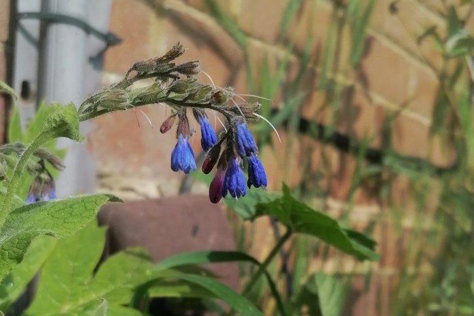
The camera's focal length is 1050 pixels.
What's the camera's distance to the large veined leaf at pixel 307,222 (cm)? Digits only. 61.5
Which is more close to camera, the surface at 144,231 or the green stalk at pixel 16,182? green stalk at pixel 16,182
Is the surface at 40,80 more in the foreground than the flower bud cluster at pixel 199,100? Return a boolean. false
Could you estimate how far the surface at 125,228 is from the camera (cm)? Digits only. 68.1
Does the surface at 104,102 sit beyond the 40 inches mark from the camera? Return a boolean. false
